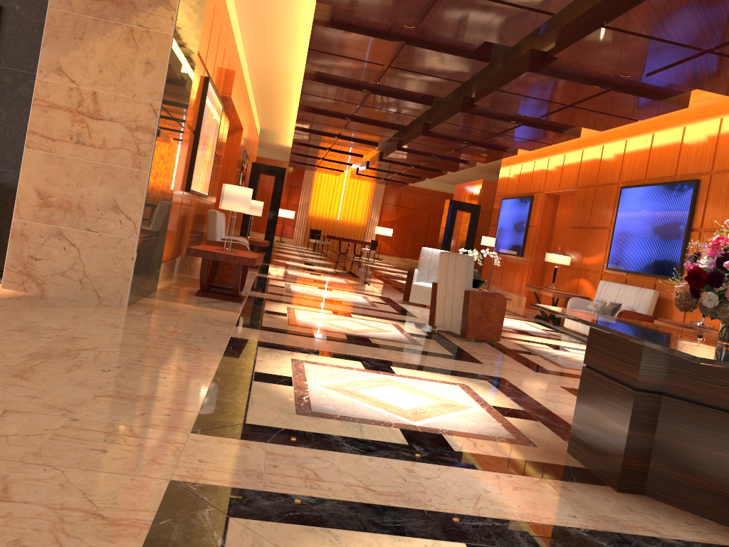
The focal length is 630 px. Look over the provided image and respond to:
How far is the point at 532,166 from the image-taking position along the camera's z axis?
1514 centimetres

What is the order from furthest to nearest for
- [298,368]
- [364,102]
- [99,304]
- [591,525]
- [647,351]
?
[364,102], [99,304], [298,368], [647,351], [591,525]

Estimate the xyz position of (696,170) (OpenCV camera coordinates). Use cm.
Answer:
(475, -111, 902)

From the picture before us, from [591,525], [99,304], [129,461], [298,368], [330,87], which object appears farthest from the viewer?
[330,87]

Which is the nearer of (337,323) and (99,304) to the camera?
(99,304)

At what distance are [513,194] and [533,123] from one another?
5.53 metres

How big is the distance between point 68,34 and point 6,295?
7.29 feet

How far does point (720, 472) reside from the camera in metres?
2.80

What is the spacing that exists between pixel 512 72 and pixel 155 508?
7.41 m

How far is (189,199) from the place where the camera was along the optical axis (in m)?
8.53

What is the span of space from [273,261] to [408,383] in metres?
10.6

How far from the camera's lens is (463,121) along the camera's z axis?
11205mm

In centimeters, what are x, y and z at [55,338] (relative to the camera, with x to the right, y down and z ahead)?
(-194, 57, 396)

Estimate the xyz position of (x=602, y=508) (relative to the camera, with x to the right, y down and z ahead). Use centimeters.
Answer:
(103, 112, 272)

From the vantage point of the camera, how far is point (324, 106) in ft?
39.7

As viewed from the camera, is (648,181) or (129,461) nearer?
(129,461)

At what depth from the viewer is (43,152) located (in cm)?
532

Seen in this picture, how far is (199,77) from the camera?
24.5 ft

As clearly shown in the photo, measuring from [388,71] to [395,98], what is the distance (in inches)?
63.0

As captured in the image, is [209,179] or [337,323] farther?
[209,179]

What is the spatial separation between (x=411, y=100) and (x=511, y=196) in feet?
21.6

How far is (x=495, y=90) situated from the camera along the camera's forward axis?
881 cm

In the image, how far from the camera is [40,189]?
17.5 feet
